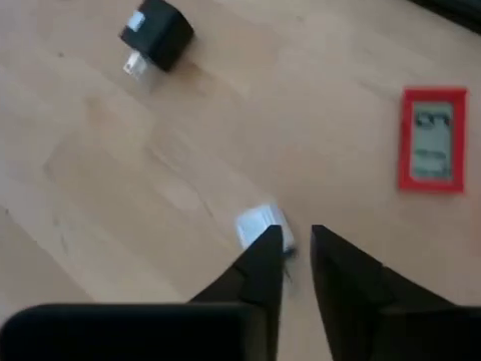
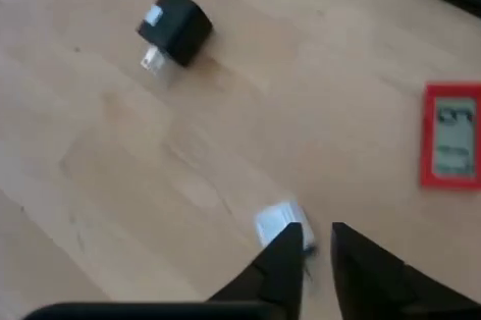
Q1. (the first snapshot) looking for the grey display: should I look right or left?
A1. right

